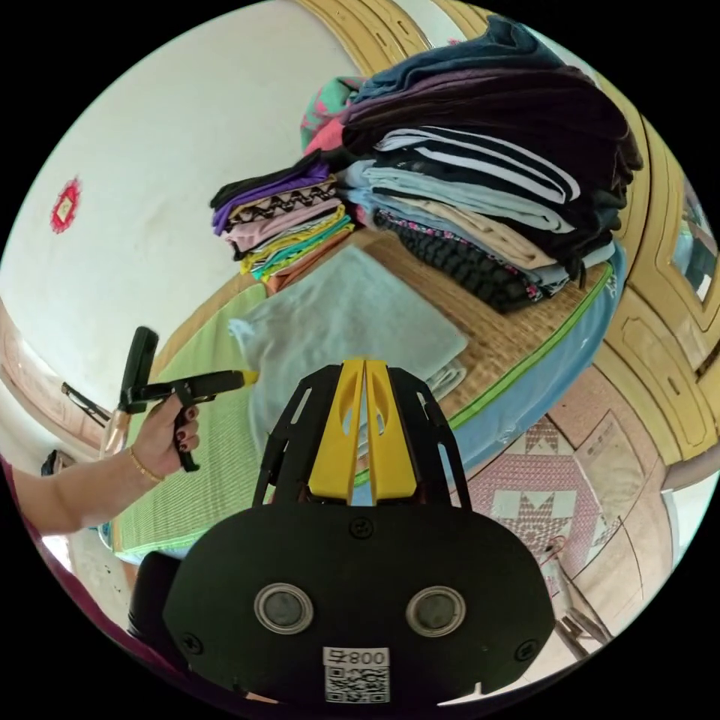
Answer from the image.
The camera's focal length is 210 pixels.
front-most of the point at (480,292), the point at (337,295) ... point at (480,292)
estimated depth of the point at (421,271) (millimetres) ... 460
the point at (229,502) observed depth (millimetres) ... 339
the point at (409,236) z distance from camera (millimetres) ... 508
